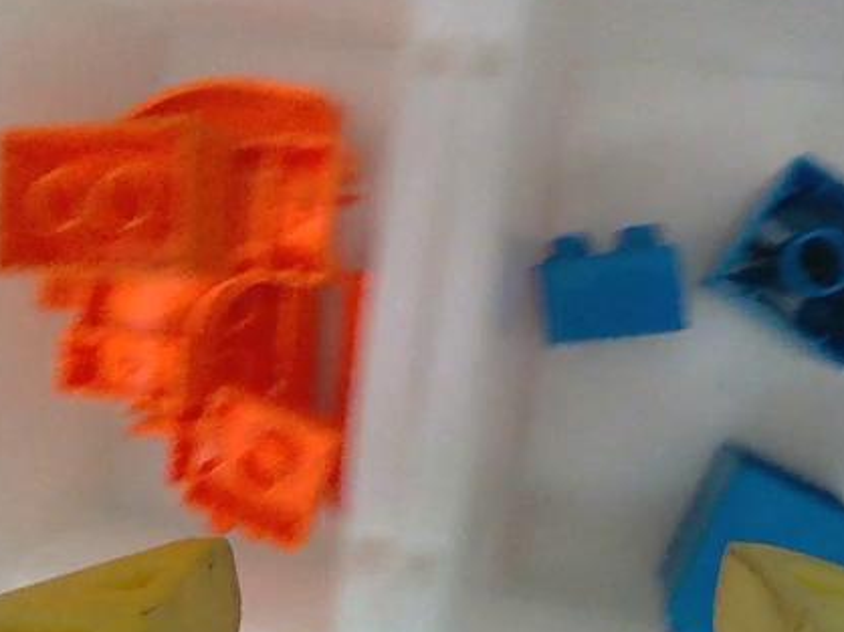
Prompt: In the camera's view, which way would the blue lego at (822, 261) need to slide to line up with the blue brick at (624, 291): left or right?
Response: left

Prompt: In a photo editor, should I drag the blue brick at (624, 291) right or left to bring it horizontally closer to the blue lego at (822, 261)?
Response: right

